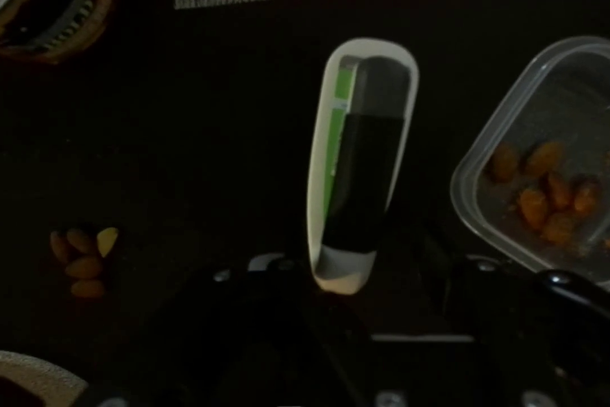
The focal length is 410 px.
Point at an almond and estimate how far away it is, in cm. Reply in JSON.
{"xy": [83, 269], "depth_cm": 21.6}
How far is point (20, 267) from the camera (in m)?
0.220
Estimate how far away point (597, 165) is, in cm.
19.4
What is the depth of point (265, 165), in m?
0.204
